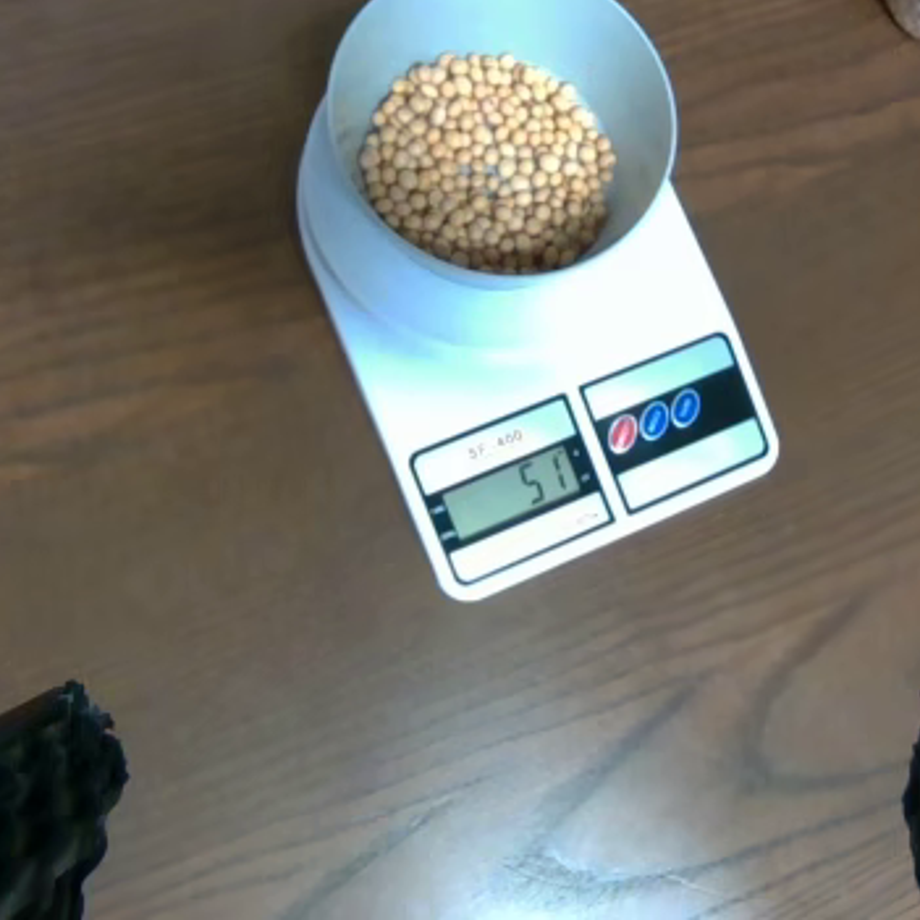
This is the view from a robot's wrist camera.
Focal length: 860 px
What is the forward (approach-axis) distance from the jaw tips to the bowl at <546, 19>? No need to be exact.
28 centimeters.
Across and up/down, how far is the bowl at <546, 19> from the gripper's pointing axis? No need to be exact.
Right: 1 centimeter, then up: 8 centimeters.
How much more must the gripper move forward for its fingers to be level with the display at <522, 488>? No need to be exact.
22 centimeters.
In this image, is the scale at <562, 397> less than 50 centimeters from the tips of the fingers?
Yes.
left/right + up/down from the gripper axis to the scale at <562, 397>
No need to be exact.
Right: 2 centimeters, then down: 6 centimeters.
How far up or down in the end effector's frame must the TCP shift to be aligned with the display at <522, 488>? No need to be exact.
Down: 9 centimeters.
